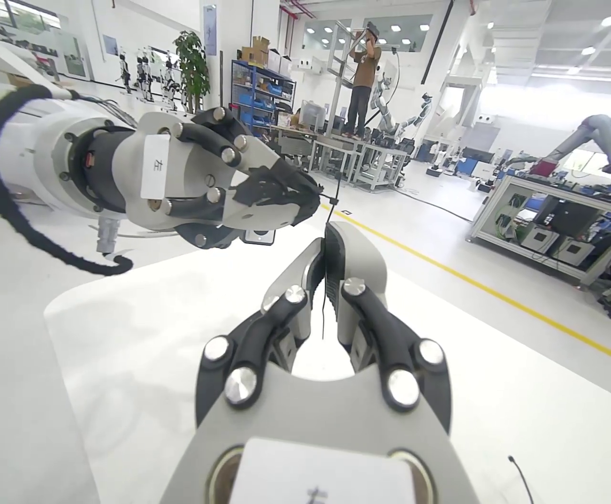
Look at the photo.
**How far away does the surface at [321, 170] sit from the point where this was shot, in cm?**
448.9

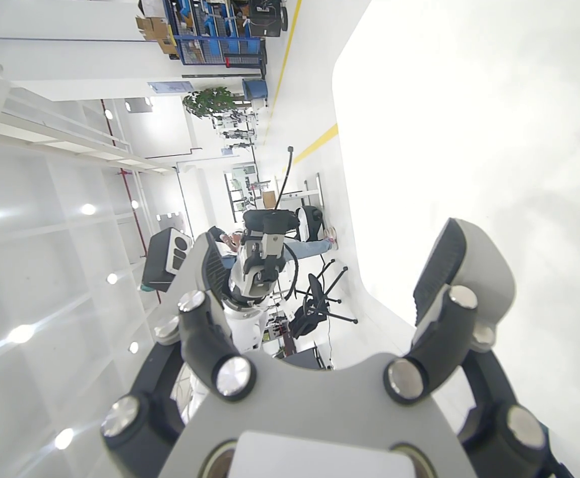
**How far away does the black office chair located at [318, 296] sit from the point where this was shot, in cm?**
275.3

